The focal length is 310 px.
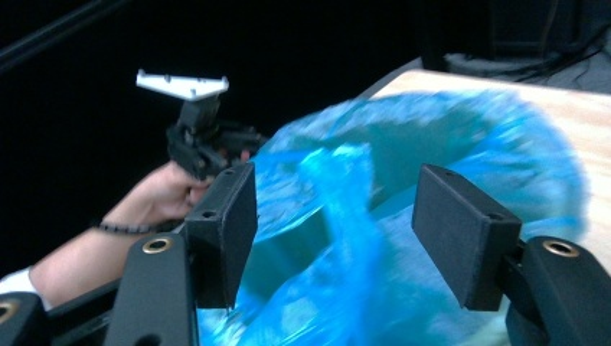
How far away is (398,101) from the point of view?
0.776 feet

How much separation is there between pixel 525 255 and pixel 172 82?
13.83 inches

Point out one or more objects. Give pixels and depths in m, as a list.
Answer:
- bag (404, 165): 0.231 m

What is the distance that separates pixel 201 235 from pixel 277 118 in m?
1.284

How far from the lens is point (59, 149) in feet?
3.254

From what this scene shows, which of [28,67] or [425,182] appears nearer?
[425,182]

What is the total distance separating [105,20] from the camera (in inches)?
35.81

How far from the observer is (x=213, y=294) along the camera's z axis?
7.6 cm

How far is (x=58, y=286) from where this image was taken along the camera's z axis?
41.6 cm

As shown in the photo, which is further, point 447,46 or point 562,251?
point 447,46

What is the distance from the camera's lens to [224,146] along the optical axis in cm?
37.7

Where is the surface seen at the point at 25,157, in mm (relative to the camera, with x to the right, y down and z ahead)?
(-865, -46, 961)

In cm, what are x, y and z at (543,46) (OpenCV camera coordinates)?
(104.4, -55.0, 135.7)

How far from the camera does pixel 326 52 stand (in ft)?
4.376

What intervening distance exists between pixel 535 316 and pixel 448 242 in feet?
0.083

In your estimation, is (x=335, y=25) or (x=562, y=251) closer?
(x=562, y=251)

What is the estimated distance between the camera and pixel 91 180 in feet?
3.500

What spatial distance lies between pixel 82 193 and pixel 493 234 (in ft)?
4.222
